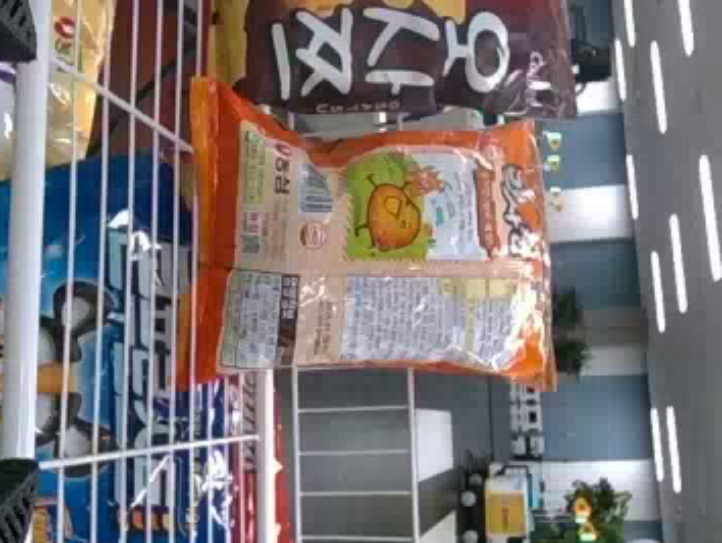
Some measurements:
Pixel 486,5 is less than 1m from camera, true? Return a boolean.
true
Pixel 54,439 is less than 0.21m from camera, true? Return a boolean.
false
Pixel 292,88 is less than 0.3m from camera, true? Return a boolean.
false
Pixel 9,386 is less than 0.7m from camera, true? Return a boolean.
true
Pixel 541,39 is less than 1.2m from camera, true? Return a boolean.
true
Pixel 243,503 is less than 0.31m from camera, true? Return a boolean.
false
